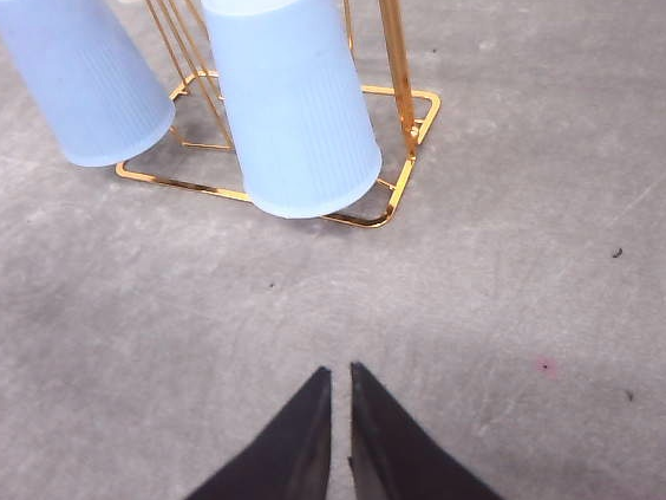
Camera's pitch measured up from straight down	39°
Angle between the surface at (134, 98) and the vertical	5°
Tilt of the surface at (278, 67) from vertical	10°
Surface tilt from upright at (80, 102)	8°
